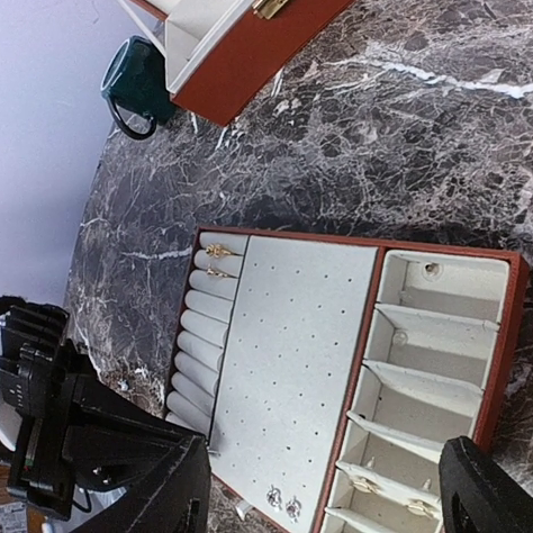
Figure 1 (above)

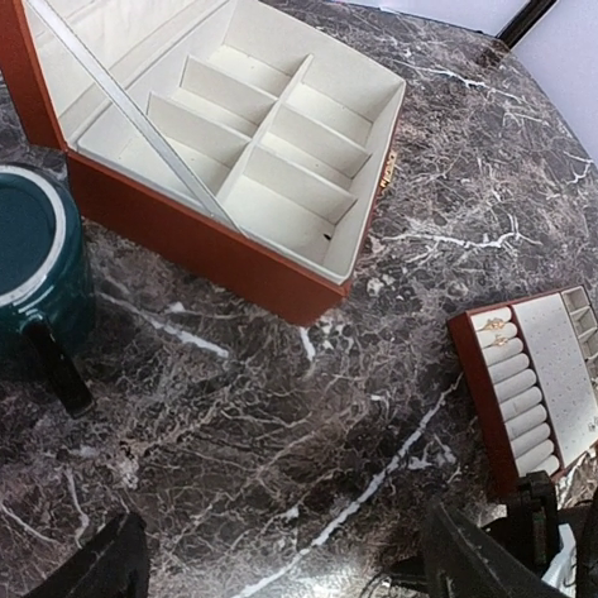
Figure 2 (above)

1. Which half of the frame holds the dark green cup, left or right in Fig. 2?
left
